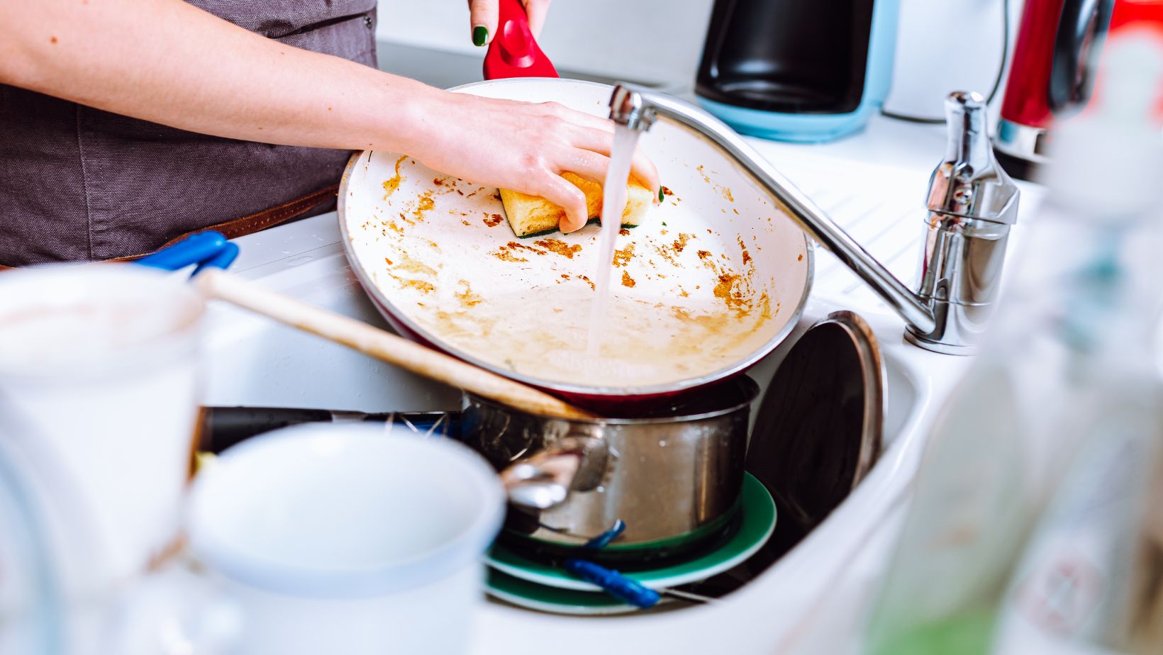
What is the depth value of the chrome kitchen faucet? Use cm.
Estimated at 80.3 cm.
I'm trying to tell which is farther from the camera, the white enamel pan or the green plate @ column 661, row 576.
I think the white enamel pan.
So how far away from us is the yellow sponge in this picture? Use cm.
The yellow sponge sits about 94.1 cm away.
